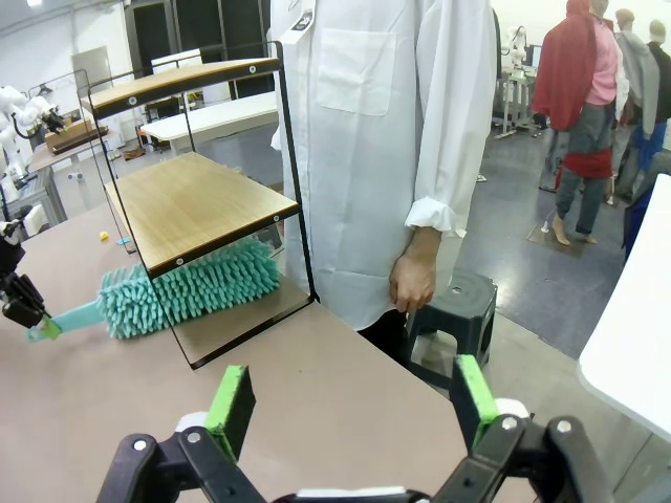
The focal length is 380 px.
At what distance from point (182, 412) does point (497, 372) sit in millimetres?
1305

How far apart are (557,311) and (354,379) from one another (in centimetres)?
158.1

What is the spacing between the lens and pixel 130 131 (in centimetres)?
507.8

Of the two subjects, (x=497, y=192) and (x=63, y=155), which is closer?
(x=63, y=155)

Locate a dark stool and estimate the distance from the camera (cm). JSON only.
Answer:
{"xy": [456, 308], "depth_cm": 115.2}

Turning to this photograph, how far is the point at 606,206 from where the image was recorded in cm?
247.8

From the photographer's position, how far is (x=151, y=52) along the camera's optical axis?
5.055 metres

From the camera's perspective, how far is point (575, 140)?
179.3 centimetres

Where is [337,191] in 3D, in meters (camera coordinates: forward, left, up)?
(0.612, -0.002, 0.112)

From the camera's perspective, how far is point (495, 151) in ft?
11.562

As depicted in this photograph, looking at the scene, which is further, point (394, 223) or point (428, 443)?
point (394, 223)

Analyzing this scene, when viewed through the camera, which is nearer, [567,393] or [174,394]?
[174,394]

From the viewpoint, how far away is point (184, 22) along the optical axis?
516.2cm

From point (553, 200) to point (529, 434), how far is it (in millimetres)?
3015

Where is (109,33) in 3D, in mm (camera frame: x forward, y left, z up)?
(4274, 3453, 3460)

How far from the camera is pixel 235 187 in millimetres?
540

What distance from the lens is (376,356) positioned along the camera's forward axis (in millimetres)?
467

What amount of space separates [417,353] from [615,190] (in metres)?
2.628
